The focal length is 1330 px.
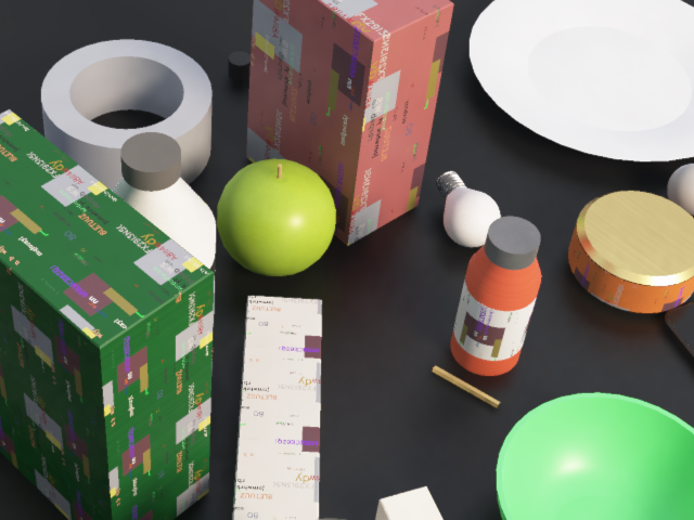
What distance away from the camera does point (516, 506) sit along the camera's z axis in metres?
0.72

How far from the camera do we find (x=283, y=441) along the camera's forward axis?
71.7cm

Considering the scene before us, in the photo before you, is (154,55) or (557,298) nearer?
(557,298)

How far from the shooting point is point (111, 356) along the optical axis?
576 mm

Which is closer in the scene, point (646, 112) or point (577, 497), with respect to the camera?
point (577, 497)

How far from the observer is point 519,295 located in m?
0.76

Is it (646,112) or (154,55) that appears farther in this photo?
(646,112)

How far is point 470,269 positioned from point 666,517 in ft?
0.58

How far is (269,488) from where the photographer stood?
69.6 cm

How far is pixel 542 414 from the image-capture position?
0.74m

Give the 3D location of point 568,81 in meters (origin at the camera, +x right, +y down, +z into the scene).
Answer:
(0.167, -0.135, 1.006)

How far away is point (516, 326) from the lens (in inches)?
30.63

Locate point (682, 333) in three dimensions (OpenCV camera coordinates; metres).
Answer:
(0.210, 0.046, 0.835)

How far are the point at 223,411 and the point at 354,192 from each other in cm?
16.4

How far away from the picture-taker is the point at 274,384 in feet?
2.44

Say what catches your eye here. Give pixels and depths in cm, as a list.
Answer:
- bulb (465, 211): 85.6 cm
- box (64, 323): 57.9 cm

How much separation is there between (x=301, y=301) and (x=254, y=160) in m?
0.16

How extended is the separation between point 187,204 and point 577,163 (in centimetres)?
36.8
